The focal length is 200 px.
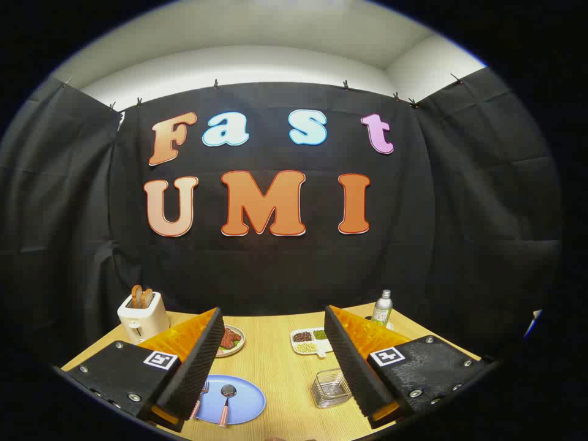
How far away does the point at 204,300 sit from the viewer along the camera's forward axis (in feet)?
2.546

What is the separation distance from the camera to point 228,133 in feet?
2.651

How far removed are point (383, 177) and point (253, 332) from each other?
944mm

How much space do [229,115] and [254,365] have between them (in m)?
1.135

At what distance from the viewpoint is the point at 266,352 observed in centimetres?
47.1

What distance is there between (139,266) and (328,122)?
1.233 meters

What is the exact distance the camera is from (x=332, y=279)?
844 millimetres

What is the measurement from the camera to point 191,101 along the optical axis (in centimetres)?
78.8

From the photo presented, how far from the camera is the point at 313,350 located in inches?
18.33

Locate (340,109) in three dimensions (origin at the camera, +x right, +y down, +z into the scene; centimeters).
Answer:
(25.9, -67.1, 88.9)

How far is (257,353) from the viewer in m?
0.461

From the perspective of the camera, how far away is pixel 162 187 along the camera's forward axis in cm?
76.5

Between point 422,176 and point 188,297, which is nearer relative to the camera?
point 188,297

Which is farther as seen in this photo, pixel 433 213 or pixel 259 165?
pixel 433 213

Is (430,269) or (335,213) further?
(430,269)

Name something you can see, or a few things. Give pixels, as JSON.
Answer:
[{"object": "wire cutlery holder", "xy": [331, 388]}, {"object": "plate", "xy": [247, 404]}]

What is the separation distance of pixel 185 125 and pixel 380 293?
4.460ft

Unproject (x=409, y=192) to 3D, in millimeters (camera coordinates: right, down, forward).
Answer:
(601, -169, 911)
